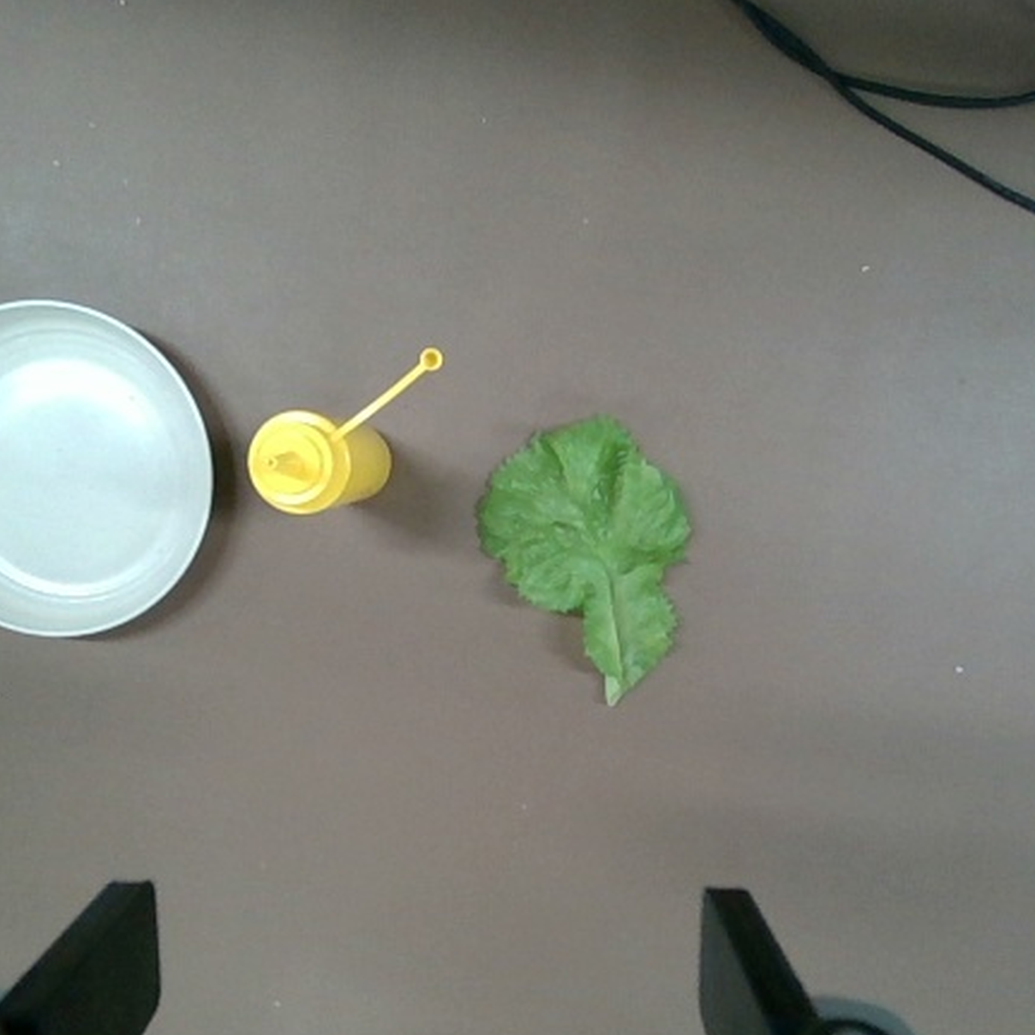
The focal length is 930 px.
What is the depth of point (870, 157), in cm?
53.6
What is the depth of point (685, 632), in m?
0.572
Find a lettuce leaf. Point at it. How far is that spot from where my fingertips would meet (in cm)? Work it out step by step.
Where the fingertips would meet: pixel (437, 908), depth ~ 16.4 cm
Lettuce leaf: pixel (589, 531), depth ~ 54.7 cm
Forward = object depth - fingertip depth = 54.7 - 16.4 = 38.3 cm
Right of the fingertips ~ 6.4 cm
Down from the fingertips ~ -8.2 cm
Total distance = sqrt(forward**2 + right**2 + down**2) = sqrt(38.3**2 + 6.4**2 + (-8.2)**2) = 39.7 cm
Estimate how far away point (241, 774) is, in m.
0.591
